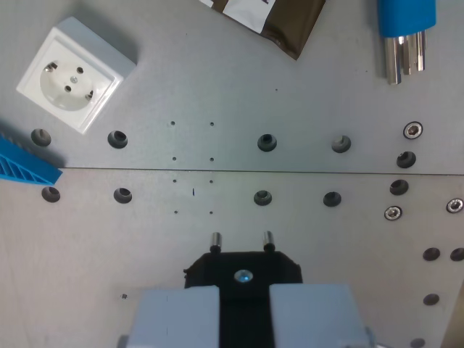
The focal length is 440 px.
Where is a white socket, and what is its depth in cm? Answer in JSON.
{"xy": [76, 72], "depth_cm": 34.5}
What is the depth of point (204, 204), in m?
0.443
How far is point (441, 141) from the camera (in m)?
0.419
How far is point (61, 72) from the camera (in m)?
0.343
